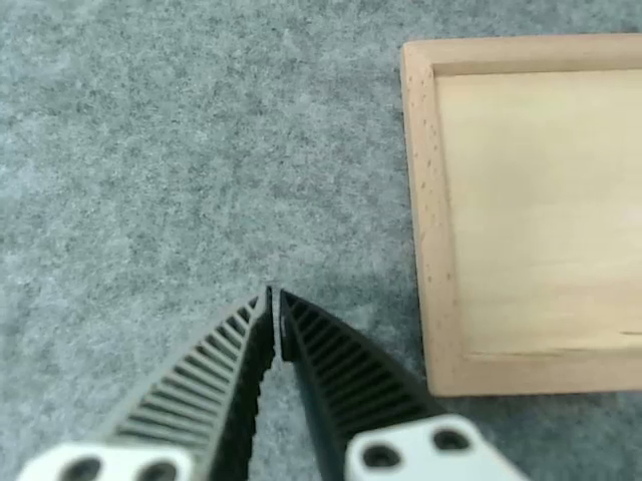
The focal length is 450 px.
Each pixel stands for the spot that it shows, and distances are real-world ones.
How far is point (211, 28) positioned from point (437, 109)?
92mm

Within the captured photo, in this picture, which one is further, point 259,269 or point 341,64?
point 341,64

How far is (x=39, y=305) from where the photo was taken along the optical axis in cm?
14.9

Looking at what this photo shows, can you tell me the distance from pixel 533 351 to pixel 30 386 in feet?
0.52

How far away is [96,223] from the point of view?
0.511 ft

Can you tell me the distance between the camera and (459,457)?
0.07 m

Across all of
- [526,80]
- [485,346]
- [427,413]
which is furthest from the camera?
[526,80]

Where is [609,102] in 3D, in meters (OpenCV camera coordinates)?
(0.104, -0.050, 0.163)

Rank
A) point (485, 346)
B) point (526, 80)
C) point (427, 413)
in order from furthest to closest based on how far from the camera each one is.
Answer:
point (526, 80)
point (485, 346)
point (427, 413)

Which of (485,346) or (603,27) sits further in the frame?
(603,27)

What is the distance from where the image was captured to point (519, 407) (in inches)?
5.46

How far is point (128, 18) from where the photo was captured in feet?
0.58

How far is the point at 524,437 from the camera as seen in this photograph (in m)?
0.14

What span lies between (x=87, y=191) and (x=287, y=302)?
8.9 cm

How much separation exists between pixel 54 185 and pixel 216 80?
6.8 cm

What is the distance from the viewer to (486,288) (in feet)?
0.48

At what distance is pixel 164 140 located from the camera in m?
0.16

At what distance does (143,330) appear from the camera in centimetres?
14.6

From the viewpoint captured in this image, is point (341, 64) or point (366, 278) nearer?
point (366, 278)

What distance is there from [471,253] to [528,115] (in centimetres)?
5.6

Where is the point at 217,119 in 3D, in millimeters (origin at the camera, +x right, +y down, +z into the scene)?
(-37, -45, 166)

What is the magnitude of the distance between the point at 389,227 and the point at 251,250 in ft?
0.16

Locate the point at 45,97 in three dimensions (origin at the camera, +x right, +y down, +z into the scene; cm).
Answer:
(-10.2, -5.4, 16.9)
